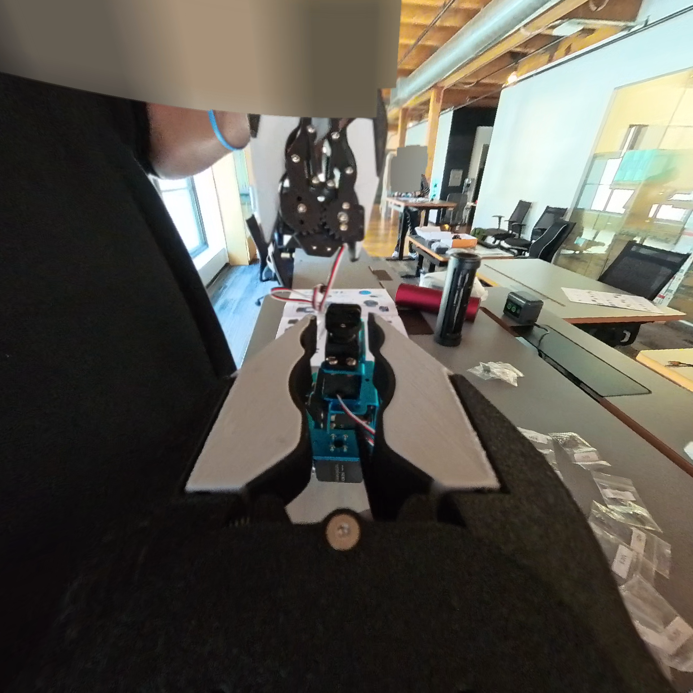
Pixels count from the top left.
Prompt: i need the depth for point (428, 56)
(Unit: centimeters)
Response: Approx. 491.8 cm

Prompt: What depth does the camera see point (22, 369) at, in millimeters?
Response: Approx. 170 mm

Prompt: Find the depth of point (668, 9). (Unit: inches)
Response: Approx. 124.4 in

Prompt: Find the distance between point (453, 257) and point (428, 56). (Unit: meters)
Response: Approx. 6.565 m

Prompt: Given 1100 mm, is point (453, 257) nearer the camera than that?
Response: Yes

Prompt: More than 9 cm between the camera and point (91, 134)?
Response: Yes

